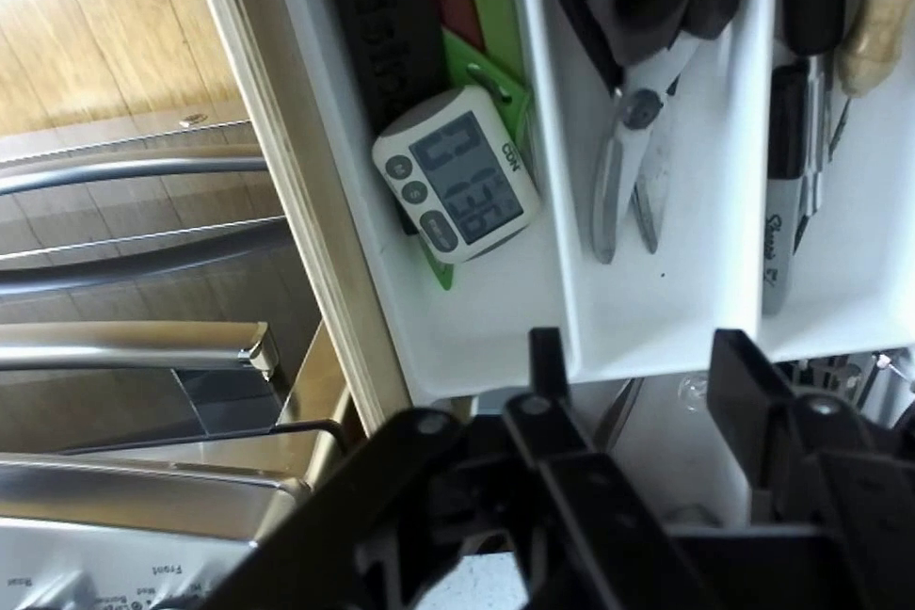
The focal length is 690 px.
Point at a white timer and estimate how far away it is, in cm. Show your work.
Position in the image: (463, 173)
Edges: (419, 105), (495, 249)
Span in the image = sqrt((495 - 419)^2 + (249 - 105)^2) = 163 px
Actual span ≈ 8.5 cm
Distance from the camera = focal length * actual span / span in the image = 690 * 8.5 / 163 = 36.0 cm
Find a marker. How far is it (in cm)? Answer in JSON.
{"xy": [781, 218], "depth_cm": 35.2}
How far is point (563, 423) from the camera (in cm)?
12.0
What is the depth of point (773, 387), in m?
0.13
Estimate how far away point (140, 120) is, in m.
1.11
